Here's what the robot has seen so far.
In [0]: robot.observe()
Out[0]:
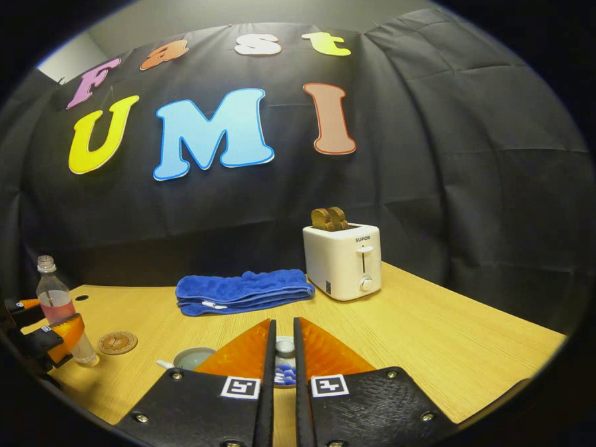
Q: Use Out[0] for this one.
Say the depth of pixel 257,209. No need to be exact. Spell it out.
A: Fifty-nine centimetres
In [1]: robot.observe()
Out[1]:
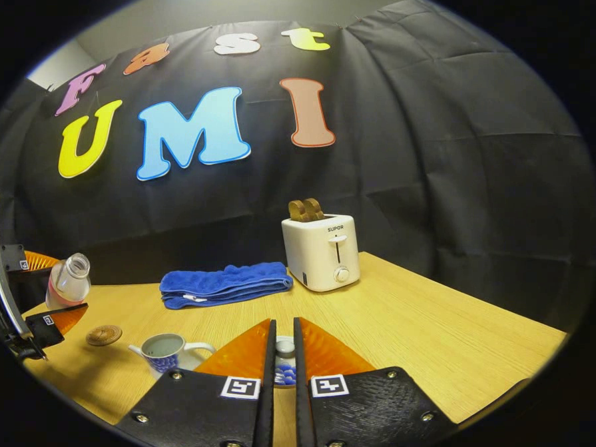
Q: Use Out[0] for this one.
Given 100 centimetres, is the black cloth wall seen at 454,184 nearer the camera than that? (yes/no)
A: Yes
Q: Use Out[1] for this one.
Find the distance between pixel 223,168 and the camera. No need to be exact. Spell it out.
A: Fifty-eight centimetres
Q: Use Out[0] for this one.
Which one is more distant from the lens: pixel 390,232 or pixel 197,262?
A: Pixel 390,232
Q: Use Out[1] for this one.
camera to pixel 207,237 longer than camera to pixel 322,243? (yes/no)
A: Yes
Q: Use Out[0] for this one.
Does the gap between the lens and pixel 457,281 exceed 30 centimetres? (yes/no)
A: Yes
